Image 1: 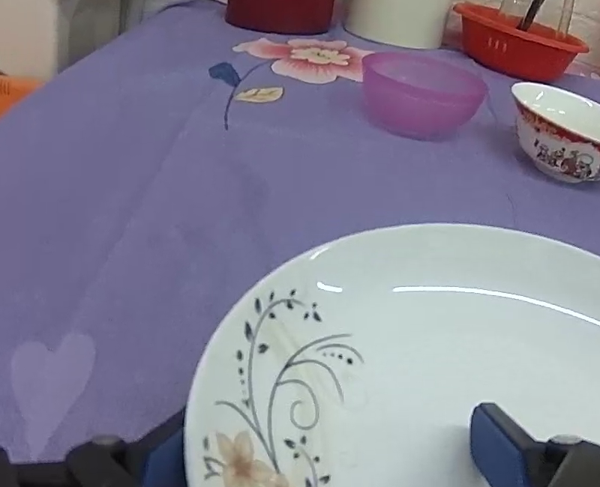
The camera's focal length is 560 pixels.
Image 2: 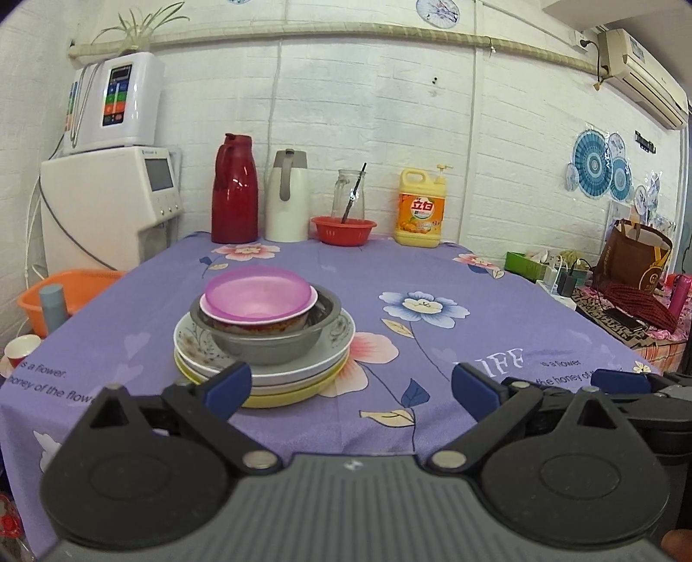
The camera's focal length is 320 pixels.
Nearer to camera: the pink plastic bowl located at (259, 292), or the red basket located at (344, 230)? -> the pink plastic bowl
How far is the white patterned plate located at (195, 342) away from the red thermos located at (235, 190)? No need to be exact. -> 0.61 meters
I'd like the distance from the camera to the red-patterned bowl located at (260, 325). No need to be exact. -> 0.24 meters
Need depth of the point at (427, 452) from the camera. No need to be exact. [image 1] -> 0.15 meters
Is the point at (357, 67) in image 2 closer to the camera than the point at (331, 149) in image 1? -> no
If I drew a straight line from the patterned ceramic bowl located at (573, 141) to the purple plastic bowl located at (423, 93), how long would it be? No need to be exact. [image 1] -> 0.11 meters
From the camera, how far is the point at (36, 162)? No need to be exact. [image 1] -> 0.31 meters
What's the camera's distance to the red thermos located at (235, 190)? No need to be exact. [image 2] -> 0.78 meters
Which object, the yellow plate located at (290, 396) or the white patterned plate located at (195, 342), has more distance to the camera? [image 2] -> the white patterned plate
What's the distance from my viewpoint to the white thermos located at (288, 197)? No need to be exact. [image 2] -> 0.79 meters
